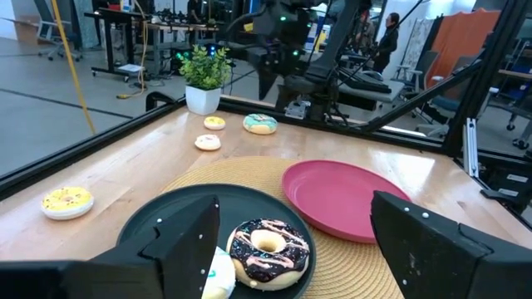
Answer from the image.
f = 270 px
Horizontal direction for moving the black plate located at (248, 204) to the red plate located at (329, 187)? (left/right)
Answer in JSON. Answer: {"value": "right"}
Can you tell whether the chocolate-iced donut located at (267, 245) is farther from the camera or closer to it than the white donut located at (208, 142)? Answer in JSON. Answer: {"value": "closer"}
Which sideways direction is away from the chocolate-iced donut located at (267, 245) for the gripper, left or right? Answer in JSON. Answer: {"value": "right"}
